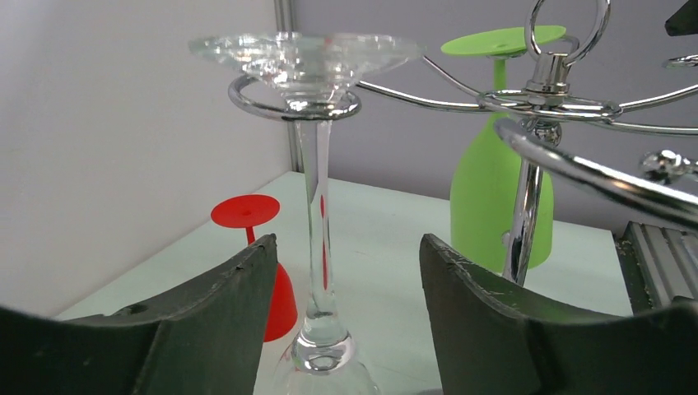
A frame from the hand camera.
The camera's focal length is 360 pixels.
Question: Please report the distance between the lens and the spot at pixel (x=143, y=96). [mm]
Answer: roughly 540 millimetres

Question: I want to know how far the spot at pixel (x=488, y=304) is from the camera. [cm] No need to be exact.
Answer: roughly 8 centimetres

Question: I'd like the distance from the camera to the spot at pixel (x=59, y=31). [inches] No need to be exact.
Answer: roughly 17 inches

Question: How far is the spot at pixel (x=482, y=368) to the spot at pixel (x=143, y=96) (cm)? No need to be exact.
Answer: roughly 61 centimetres

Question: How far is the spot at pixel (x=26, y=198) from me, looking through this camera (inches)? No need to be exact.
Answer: roughly 17 inches

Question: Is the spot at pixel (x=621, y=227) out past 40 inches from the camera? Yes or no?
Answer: no

